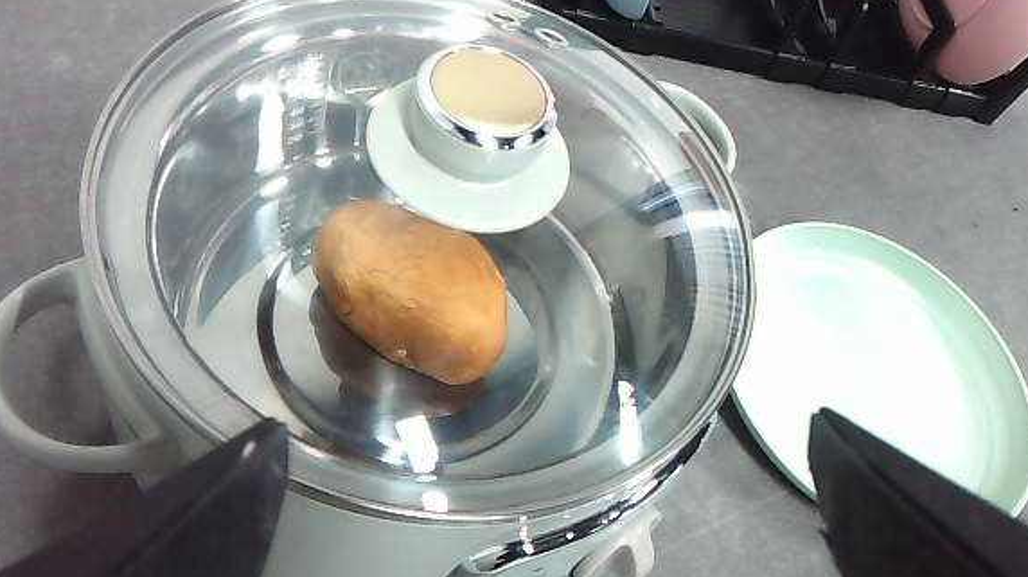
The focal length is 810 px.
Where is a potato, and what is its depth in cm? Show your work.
Location: (416, 284)
Edges: (312, 248), (505, 328)
Apparent span = √((505 - 312)² + (328 - 248)²) = 209 px
Actual span ≈ 8.8 cm
Distance = focal length × actual span / apparent span = 810 × 8.8 / 209 = 34.1 cm
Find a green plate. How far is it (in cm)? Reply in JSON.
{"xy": [867, 333], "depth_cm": 52.3}
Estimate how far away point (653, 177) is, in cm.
37.7
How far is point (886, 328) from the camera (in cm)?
52.9
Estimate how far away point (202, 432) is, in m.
0.232
